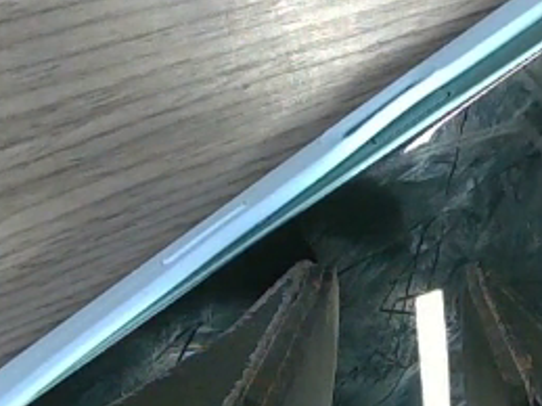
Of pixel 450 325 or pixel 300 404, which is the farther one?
pixel 450 325

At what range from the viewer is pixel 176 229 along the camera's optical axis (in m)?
0.156

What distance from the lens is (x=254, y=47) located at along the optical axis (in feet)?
0.486

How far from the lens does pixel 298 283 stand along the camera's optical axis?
0.129 metres

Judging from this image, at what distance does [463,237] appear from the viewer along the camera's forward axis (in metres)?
0.165

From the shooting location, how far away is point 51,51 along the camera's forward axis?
0.136 meters

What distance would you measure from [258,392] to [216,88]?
0.073 meters

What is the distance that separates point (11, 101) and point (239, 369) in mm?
66

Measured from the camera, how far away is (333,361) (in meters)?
0.161

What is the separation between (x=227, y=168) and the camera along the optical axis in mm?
155

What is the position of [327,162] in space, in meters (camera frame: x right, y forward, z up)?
(0.011, 0.153, 0.008)

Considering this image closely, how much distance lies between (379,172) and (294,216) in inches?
0.70

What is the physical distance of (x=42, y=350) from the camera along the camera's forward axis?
15.1 centimetres

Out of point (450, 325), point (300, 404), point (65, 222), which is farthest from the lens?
point (450, 325)

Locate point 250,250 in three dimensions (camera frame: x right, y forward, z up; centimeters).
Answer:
(-0.3, 15.0, -0.8)

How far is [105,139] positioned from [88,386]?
43mm

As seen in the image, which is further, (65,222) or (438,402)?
(438,402)

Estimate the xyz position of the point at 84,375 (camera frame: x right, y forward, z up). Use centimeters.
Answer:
(-3.1, 14.9, -3.0)

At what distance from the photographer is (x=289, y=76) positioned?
153 millimetres

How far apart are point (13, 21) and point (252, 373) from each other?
2.81 inches

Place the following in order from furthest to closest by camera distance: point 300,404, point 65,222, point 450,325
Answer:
point 450,325, point 65,222, point 300,404

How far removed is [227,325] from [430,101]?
0.184ft
